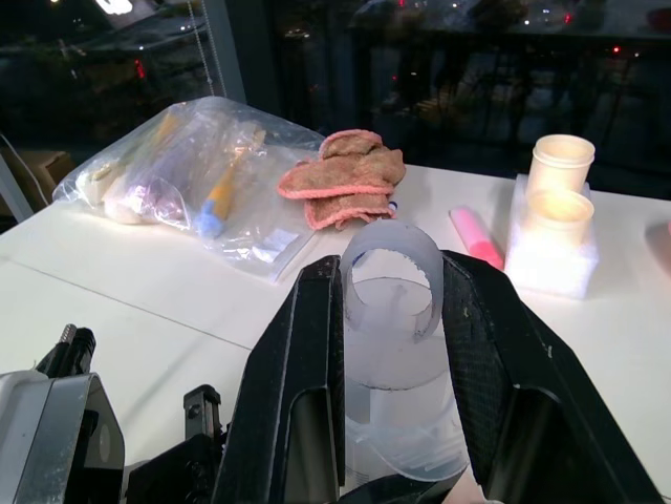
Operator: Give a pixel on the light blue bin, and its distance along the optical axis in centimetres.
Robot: I can't answer that: there isn't a light blue bin in the photo.
Operator: In this picture, how far from the camera is the cloth?
Robot: Roughly 52.2cm
Operator: How far off is the surface at <451, 335> from whoever took this picture?
Robot: Roughly 8.4cm
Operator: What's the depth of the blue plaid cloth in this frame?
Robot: I don't see any blue plaid cloth in this image.
